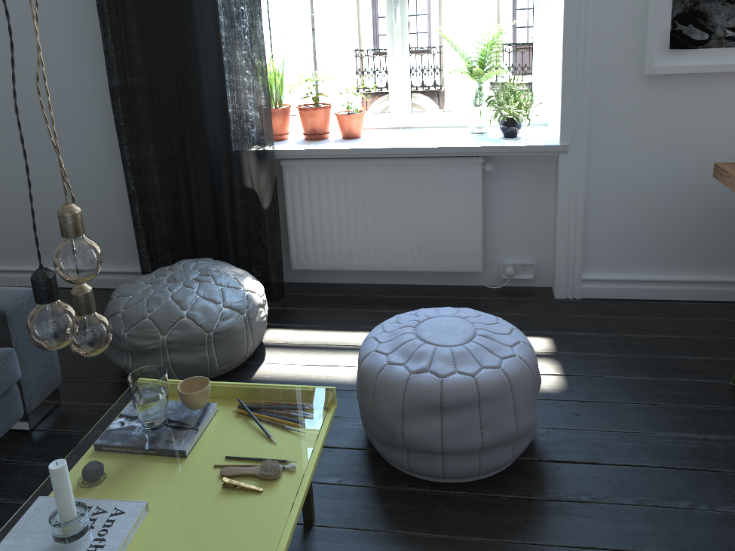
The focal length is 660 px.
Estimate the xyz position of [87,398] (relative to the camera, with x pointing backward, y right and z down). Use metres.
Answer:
(-2.68, -1.10, 0.48)

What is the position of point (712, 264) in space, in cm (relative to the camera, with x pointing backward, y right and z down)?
(-313, 161, -6)

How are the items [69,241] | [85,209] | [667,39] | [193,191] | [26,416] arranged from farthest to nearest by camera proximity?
[85,209]
[193,191]
[667,39]
[26,416]
[69,241]

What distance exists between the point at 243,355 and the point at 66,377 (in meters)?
0.76

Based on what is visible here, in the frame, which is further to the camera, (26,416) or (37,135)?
(37,135)

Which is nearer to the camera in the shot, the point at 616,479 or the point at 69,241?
the point at 69,241

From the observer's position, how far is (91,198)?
3512 millimetres

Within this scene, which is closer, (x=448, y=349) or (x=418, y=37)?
(x=448, y=349)

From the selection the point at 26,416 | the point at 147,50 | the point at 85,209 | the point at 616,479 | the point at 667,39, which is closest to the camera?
the point at 616,479

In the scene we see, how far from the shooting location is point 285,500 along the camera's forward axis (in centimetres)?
1063

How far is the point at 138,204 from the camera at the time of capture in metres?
3.33

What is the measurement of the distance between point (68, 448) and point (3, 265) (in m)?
1.83

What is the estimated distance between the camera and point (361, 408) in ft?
7.28

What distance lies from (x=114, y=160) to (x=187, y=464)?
872cm

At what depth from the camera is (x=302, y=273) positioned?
3612 mm

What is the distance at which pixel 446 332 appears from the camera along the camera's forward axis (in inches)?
87.2

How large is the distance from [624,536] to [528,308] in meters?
1.41

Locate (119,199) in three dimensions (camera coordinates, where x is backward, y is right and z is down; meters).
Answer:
(-3.49, -1.31, -0.40)

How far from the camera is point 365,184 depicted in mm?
3264

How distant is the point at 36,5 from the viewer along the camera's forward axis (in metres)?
0.93

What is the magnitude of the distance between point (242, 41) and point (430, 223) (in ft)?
4.11

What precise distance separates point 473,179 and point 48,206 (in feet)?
7.46

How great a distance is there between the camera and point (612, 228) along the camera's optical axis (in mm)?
3138
